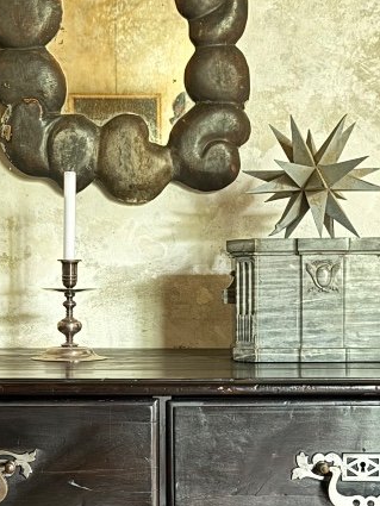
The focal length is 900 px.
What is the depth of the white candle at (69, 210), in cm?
201.0
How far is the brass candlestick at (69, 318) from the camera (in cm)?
203.3
